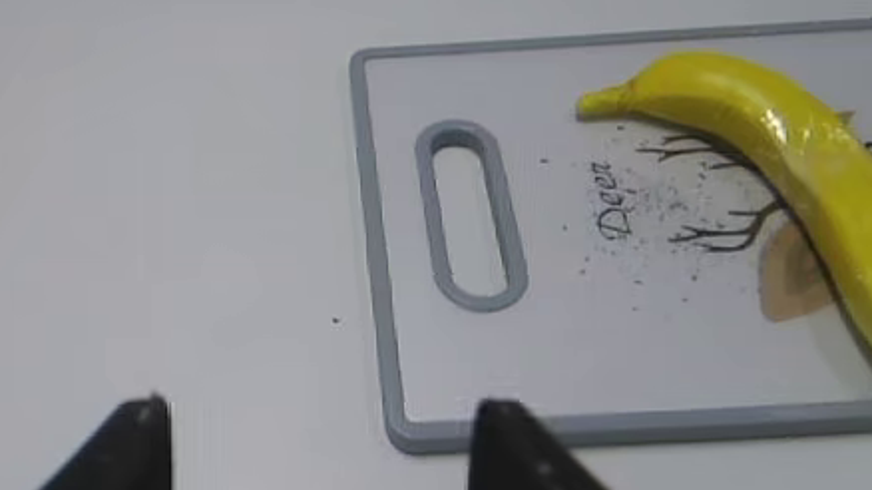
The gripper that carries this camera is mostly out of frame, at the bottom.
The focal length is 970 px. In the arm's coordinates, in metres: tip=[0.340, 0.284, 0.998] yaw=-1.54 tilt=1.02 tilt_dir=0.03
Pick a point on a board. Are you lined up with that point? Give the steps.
Board: pixel (387, 345)
Where the gripper would land, going straight down: below the image
Gap right in the image ≈ 0.033 m
Gap up in the image ≈ 0.159 m
Image right, in the arm's axes = (cos(yaw), sin(yaw)) = (cos(-1.54), sin(-1.54)) = (0.031, -1.000)
Image up, in the arm's axes = (-sin(yaw), cos(yaw)) = (1.000, 0.031)
Move = gap right × image right + gap up × image up = 0.033 × (0.031, -1.000) + 0.159 × (1.000, 0.031) = (0.160, -0.028) m
Goal = tip + move = (0.340, 0.284) + (0.160, -0.028) = (0.500, 0.256) m
Length of the move = √(0.160² + (-0.028)²) = 0.162 m
Lined up (within 0.02 m)? 0.162 ≥ 0.02, so no
